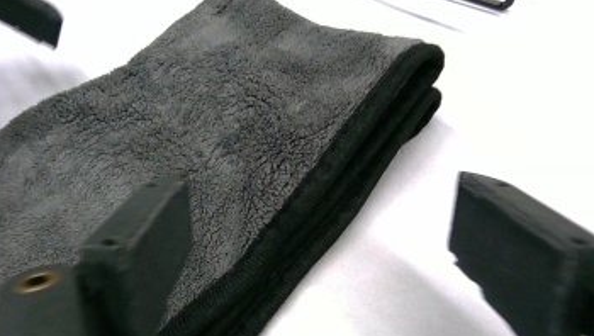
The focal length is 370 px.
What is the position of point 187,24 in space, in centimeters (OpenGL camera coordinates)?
(-6.3, 8.2, -20.9)

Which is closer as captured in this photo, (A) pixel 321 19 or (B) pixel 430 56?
(B) pixel 430 56

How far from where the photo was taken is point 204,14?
21.1cm

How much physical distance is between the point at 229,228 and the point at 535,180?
0.381 feet

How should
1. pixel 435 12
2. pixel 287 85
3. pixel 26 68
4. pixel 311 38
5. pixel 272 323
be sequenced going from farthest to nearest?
1. pixel 26 68
2. pixel 435 12
3. pixel 311 38
4. pixel 287 85
5. pixel 272 323

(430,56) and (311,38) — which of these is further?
(311,38)

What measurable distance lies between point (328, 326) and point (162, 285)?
0.220 feet

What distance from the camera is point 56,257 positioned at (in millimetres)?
133

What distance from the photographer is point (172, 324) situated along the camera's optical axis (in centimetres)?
11.7

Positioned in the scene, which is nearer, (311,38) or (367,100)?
(367,100)

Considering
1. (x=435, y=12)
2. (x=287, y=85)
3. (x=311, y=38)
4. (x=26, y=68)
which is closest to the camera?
(x=287, y=85)

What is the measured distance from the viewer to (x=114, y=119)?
17.6 centimetres

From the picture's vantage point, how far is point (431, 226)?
0.453ft

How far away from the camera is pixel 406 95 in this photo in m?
0.149

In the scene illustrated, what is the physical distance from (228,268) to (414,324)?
0.209ft

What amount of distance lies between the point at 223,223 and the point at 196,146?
39 millimetres

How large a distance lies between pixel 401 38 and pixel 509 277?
0.110m

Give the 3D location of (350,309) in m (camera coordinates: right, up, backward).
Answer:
(0.018, -0.048, -0.126)

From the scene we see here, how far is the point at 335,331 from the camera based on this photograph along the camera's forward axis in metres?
0.123

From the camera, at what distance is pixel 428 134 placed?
16.3 cm

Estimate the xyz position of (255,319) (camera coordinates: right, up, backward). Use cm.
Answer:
(-1.4, -5.2, -12.6)

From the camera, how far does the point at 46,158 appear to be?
0.171 metres

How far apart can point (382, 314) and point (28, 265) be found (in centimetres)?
13.2
